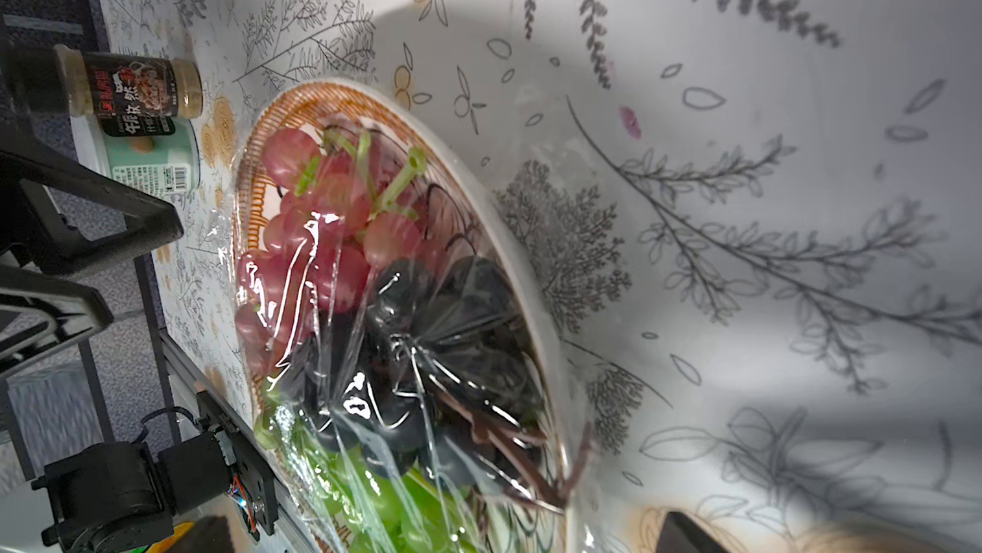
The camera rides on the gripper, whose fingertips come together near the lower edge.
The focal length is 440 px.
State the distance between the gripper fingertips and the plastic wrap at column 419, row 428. about 1.1 in
